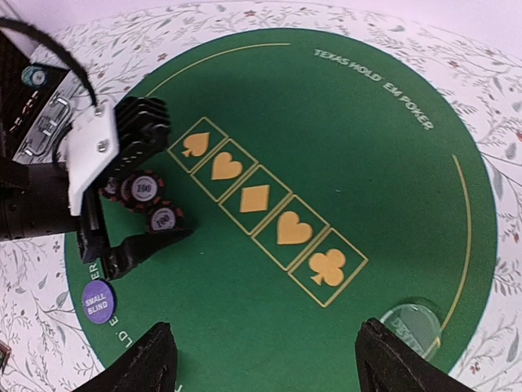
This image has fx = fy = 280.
object width the card seen at (x=332, y=263) (centimeters): 5.6
distance from camera to the purple button seen at (x=99, y=297) (centimeters): 24.2
